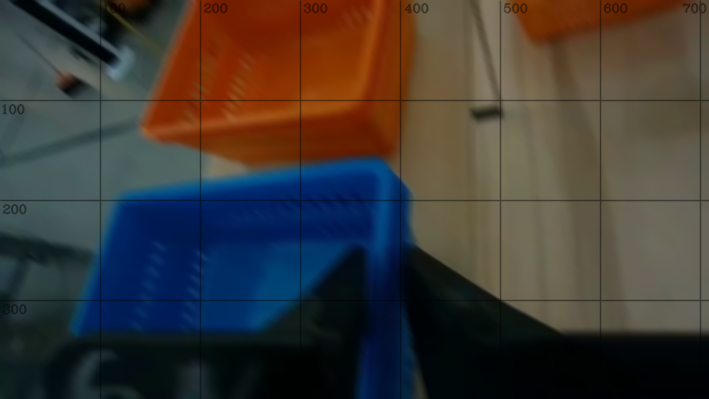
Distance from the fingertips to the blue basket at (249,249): 10 centimetres.
